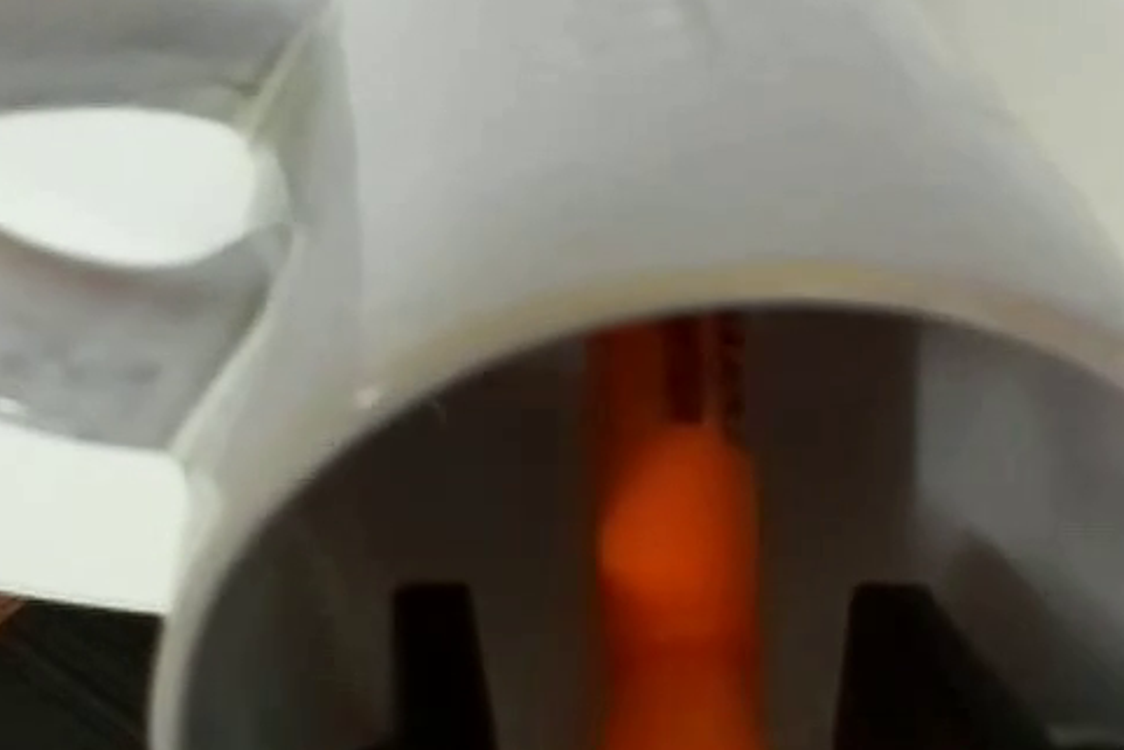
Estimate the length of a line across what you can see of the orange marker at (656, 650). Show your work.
Actual size ≈ 1.6 cm
Endpoints: (598, 654), (762, 643)
Size in pixels = √((762 − 598)² + (654 − 643)²) = 164 px
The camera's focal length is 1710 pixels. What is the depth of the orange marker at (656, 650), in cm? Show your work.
Distance = focal length × actual size / size in pixels = 1710 × 1.6 / 164 = 16.7 cm
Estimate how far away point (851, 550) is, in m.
0.188
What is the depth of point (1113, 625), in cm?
15.0
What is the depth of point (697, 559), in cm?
17.1
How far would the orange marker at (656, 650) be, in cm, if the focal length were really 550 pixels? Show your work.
Distance = focal length × actual size / size in pixels = 550 × 1.6 / 164 = 5.4 cm
